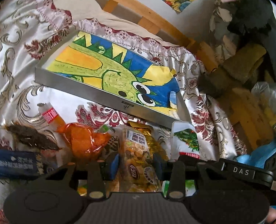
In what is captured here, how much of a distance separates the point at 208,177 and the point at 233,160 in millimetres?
403

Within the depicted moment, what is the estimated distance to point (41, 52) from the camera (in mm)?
223

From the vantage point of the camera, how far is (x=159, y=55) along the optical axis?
55.1cm

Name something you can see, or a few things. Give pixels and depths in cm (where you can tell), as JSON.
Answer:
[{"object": "orange snack", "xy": [84, 140], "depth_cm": 16.0}, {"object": "clear nut pack", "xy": [138, 153]}, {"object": "tray", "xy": [91, 88], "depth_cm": 21.6}]

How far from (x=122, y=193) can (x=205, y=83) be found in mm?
507

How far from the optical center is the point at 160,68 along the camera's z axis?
0.460m

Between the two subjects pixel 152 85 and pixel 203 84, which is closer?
pixel 152 85

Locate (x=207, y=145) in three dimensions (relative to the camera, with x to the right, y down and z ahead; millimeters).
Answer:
(231, 107, 399)

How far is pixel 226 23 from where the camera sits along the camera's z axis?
1.479ft

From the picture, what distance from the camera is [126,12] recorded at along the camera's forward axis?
1.710ft

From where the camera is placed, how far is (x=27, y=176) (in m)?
0.109

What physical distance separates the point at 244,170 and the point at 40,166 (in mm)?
241

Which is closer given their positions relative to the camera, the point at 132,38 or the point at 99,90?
the point at 99,90

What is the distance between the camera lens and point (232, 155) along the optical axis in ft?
1.180

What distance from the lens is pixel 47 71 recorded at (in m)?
0.179

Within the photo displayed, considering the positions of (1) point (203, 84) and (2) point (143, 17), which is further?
(2) point (143, 17)

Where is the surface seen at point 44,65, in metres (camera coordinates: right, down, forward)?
(-0.181, -0.096, 0.210)

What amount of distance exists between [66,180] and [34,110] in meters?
0.158
